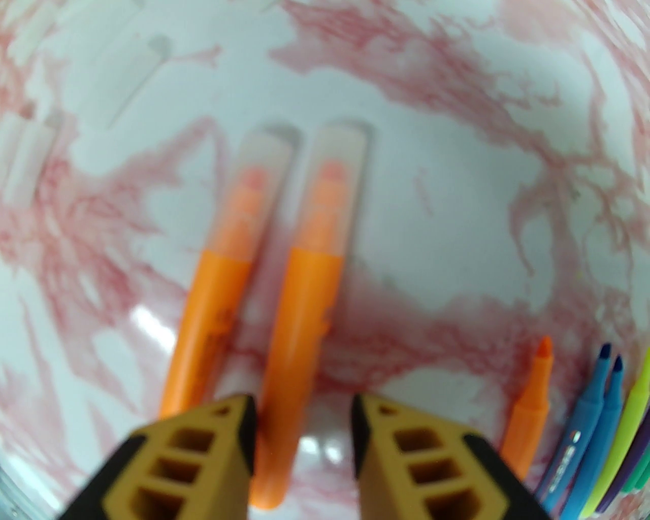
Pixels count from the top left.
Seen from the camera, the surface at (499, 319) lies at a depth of 0.099 metres.
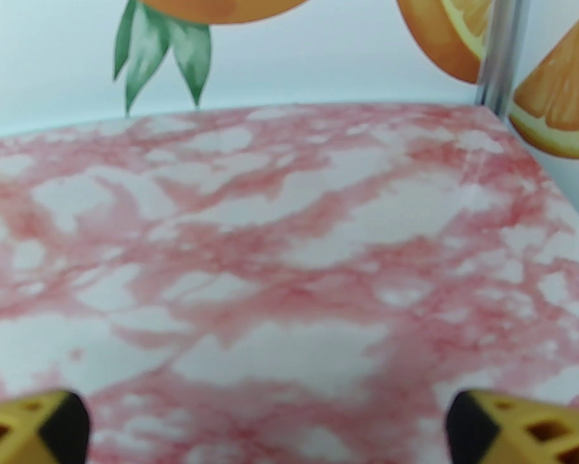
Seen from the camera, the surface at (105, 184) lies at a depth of 0.316 metres.
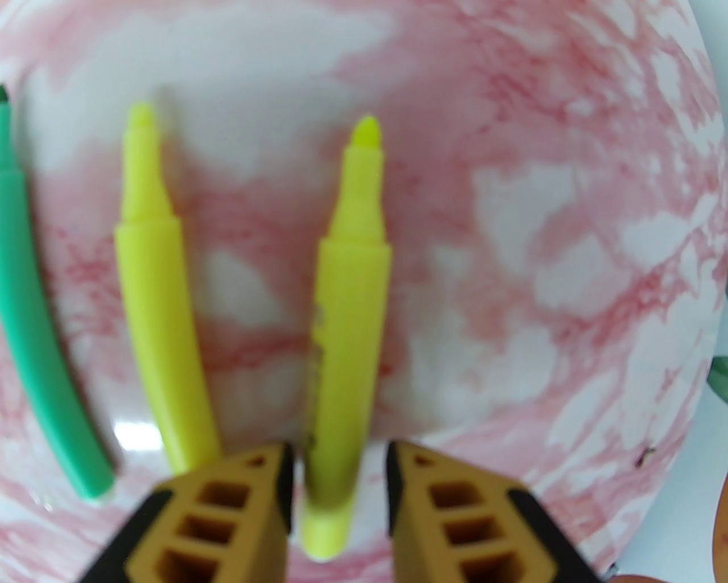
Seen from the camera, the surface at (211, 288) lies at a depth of 0.084 metres.
